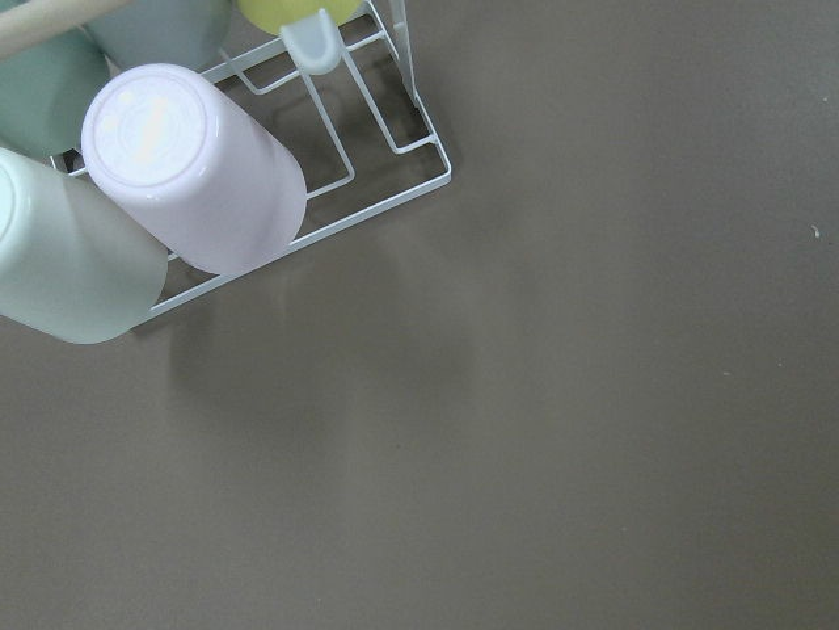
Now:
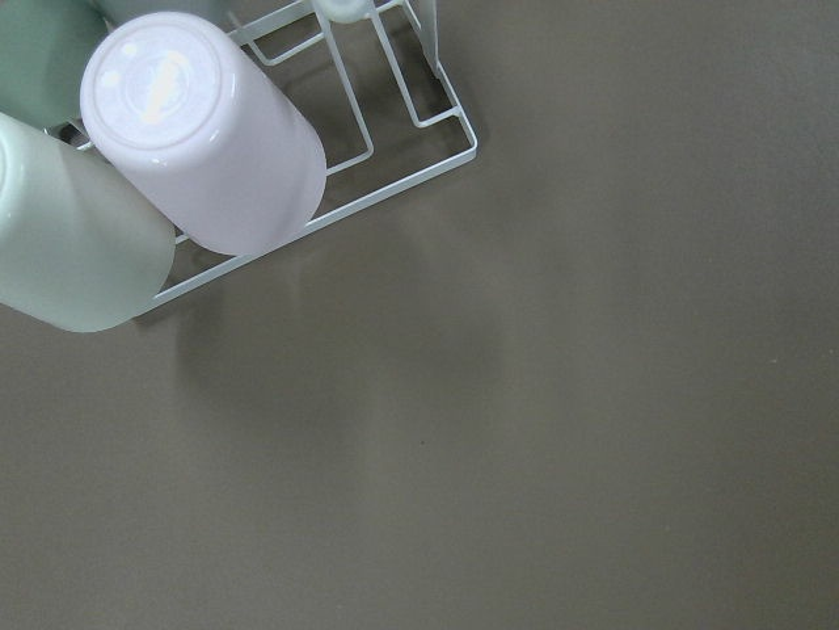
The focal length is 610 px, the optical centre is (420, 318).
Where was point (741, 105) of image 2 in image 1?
[698, 133]
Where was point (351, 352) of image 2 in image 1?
[333, 362]
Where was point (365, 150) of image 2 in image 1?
[346, 174]
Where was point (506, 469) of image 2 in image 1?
[475, 471]
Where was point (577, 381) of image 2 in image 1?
[542, 390]
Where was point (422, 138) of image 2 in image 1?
[401, 162]
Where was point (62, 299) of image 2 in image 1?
[64, 315]
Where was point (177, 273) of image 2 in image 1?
[171, 287]
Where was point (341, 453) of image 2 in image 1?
[322, 456]
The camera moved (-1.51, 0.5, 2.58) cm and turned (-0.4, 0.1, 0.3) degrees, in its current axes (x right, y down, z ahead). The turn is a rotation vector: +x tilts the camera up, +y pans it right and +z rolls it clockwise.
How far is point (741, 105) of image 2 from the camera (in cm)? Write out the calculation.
Same point in image 1: (698, 133)
Lens distortion: small
With the camera's turn undone = (698, 133) rotated by (0.4, -0.1, -0.3) degrees = (696, 127)
Disparity in x = 696 − 741 = -45 px
Pixels from centre = 696 − 420 = 276 px
Depth = (focal length × move right − pixels from centre × move ahead) / disparity = (610 × (-1.51) − 276 × 2.58) / (-45) = (-921.1 − 712.08) / (-45) = -1633.18 / (-45) = 36.3 cm
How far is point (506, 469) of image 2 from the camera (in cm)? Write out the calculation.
Same point in image 1: (475, 471)
Lens distortion: small
With the camera's turn undone = (475, 471) rotated by (0.4, -0.1, -0.3) degrees = (475, 466)
Disparity in x = 475 − 506 = -31 px
Pixels from centre = 475 − 420 = 55 px
Depth = (focal length × move right − pixels from centre × move ahead) / disparity = (610 × (-1.51) − 55 × 2.58) / (-31) = (-921.1 − 141.9) / (-31) = -1063 / (-31) = 34.3 cm
